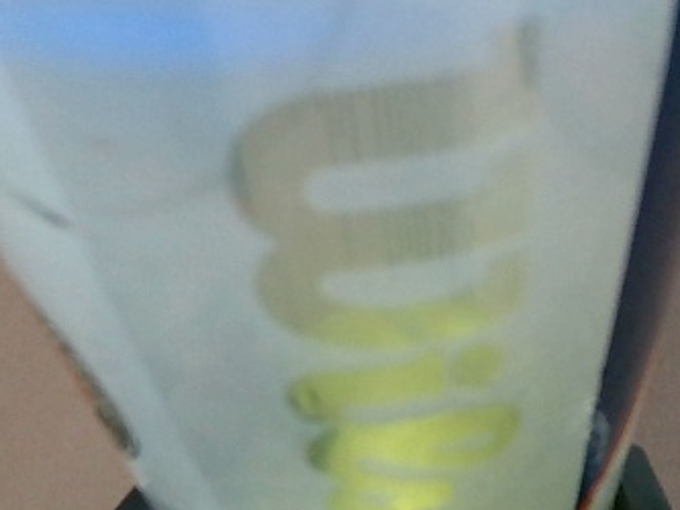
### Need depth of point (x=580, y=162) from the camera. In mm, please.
72 millimeters.

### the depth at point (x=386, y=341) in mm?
79 millimeters.

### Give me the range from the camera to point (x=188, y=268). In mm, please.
75 millimeters.

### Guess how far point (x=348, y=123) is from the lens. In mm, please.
65 millimeters.

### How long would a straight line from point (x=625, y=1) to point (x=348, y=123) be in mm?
26 millimeters.

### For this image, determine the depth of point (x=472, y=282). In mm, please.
76 millimeters.

